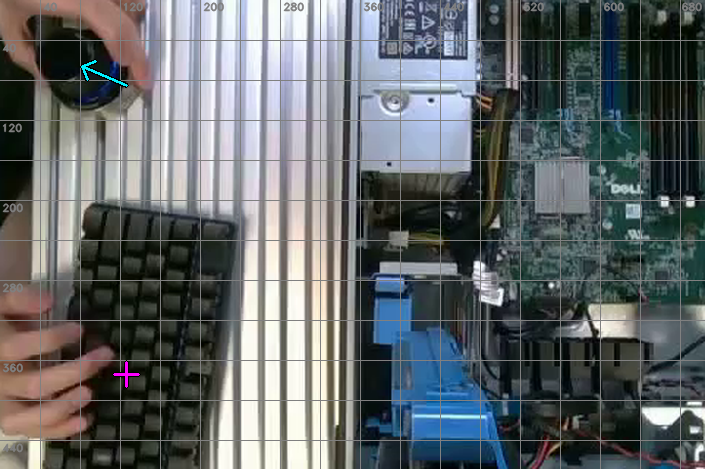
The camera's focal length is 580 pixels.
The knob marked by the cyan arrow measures 2 inches across.
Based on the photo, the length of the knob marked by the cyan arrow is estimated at 4 inches.
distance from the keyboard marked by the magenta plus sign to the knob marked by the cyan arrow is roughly 9 inches
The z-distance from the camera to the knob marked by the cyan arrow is 17 inches.
